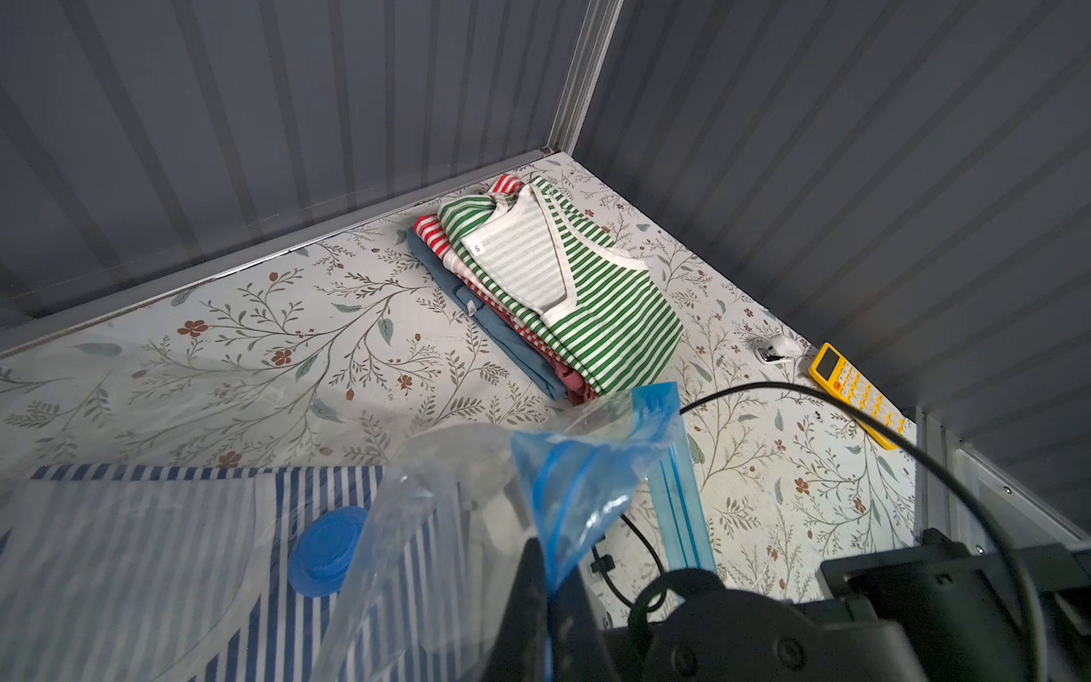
estimated depth of the round blue valve cap: 10.1 inches
width across the round blue valve cap: 1.6 inches
